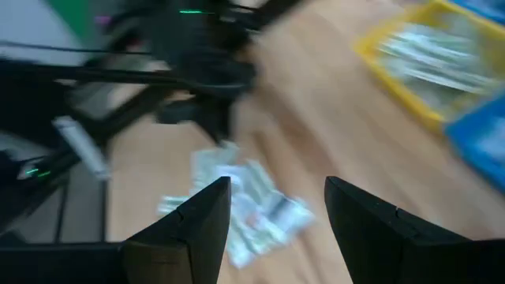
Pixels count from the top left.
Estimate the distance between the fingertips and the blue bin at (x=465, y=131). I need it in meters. 0.241 m
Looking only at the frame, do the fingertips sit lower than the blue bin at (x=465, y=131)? yes
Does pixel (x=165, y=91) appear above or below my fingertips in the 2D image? above
